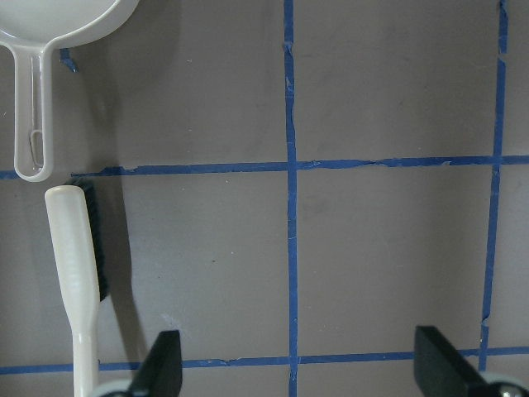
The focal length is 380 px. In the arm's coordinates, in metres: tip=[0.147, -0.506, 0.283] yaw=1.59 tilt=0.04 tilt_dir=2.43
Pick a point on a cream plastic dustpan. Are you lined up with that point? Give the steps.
Cream plastic dustpan: at (35, 26)
Going straight down, the gripper lands at: (271, 227)
Offset right in the picture ≈ -0.248 m
Offset up in the picture ≈ 0.227 m
Picture right, in the arm's axes = (cos(yaw), sin(yaw)) = (cos(1.59), sin(1.59)) = (-0.019, 1.000)
Picture up, in the arm's axes = (-sin(yaw), cos(yaw)) = (-1.000, -0.019)
Move = offset right × picture right + offset up × picture up = -0.248 × (-0.019, 1.000) + 0.227 × (-1.000, -0.019) = (-0.222, -0.252) m
Goal = tip + move = (0.147, -0.506) + (-0.222, -0.252) = (-0.075, -0.758) m
Length of the move = √((-0.222)² + (-0.252)²) = 0.336 m
Lined up (within 0.02 m)? 0.336 ≥ 0.02, so no
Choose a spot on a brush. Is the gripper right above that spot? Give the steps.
Brush: at (78, 254)
Going straight down, the gripper lands at: (271, 227)
Offset right in the picture ≈ -0.198 m
Offset up in the picture ≈ -0.013 m
Picture right, in the arm's axes = (cos(yaw), sin(yaw)) = (cos(1.59), sin(1.59)) = (-0.019, 1.000)
Picture up, in the arm's axes = (-sin(yaw), cos(yaw)) = (-1.000, -0.019)
Move = offset right × picture right + offset up × picture up = -0.198 × (-0.019, 1.000) + (-0.013) × (-1.000, -0.019) = (0.017, -0.198) m
Goal = tip + move = (0.147, -0.506) + (0.017, -0.198) = (0.164, -0.704) m
Length of the move = √(0.017² + (-0.198)²) = 0.199 m
Lined up (within 0.02 m)? 0.199 ≥ 0.02, so no
